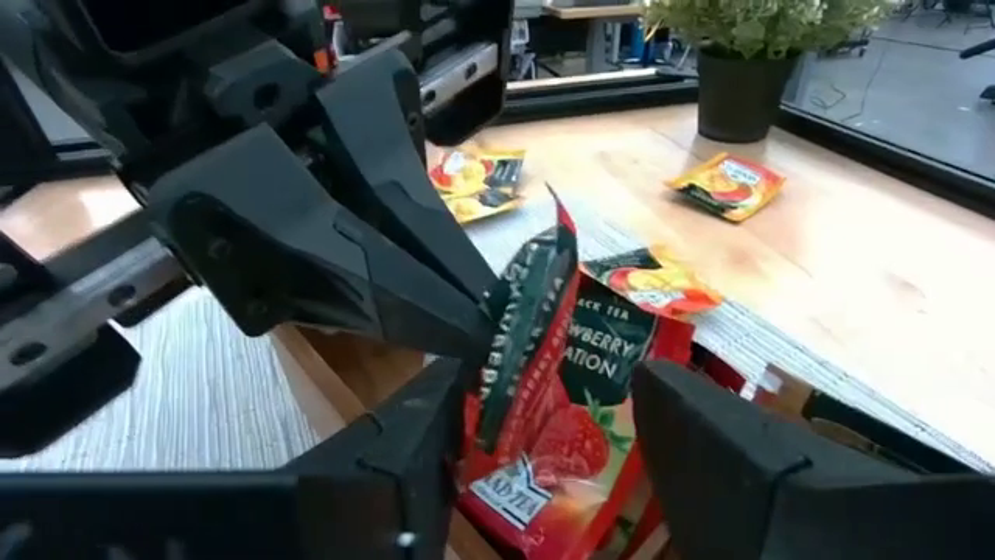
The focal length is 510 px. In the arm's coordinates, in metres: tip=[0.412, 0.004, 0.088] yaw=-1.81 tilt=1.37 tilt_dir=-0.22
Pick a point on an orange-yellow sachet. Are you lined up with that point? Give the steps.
Orange-yellow sachet: at (661, 288)
Where the gripper would land if lowered vertically: (551, 370)
Offset right in the image ≈ 0.070 m
Offset up in the image ≈ 0.153 m
Image right, in the arm's axes = (cos(yaw), sin(yaw)) = (cos(-1.81), sin(-1.81)) = (-0.237, -0.972)
Image up, in the arm's axes = (-sin(yaw), cos(yaw)) = (0.972, -0.237)
Move = offset right × image right + offset up × image up = 0.070 × (-0.237, -0.972) + 0.153 × (0.972, -0.237) = (0.132, -0.104) m
New position = tip + move = (0.412, 0.004) + (0.132, -0.104) = (0.544, -0.100) m
Length of the move = √(0.132² + (-0.104)²) = 0.168 m
Lined up (within 0.02 m)? 0.168 ≥ 0.02, so no
